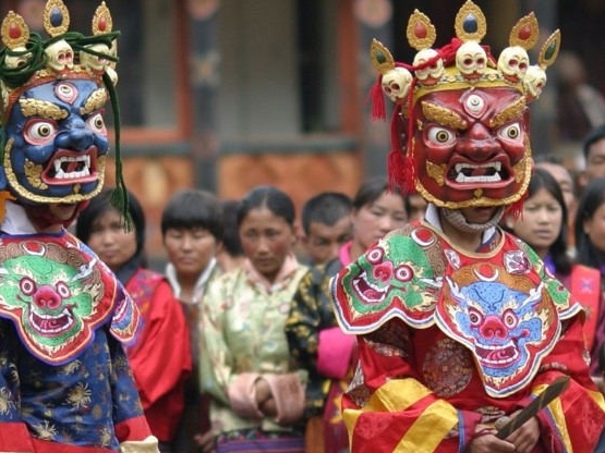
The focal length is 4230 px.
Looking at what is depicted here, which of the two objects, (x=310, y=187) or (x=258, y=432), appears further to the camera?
(x=310, y=187)

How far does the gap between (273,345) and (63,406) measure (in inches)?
138

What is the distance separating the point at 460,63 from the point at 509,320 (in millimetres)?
775

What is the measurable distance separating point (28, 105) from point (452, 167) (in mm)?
1227

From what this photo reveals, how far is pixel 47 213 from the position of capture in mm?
12151

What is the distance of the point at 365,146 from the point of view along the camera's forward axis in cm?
2518

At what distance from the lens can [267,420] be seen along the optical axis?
15.4 m

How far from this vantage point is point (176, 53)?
25287mm

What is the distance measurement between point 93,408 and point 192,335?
3953mm

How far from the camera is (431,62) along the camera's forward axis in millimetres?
12257

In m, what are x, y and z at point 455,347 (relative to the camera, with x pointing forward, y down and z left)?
(12.07, 0.35, -0.44)

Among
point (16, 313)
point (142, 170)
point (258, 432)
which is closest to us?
point (16, 313)

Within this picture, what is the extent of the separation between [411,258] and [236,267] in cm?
406

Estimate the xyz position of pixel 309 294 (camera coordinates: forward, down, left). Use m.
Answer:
(15.02, 0.24, -0.02)

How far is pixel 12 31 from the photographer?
39.8 feet

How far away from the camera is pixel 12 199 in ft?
39.7

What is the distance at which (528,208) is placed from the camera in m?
15.0

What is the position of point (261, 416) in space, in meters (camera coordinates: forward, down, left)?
(15.33, 0.69, 0.15)

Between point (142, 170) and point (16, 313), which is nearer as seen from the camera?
point (16, 313)

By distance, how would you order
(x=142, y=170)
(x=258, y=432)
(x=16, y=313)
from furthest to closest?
(x=142, y=170) → (x=258, y=432) → (x=16, y=313)

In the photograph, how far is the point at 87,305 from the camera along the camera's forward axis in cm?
1202

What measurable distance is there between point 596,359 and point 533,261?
2506mm

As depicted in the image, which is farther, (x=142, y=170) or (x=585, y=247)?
(x=142, y=170)
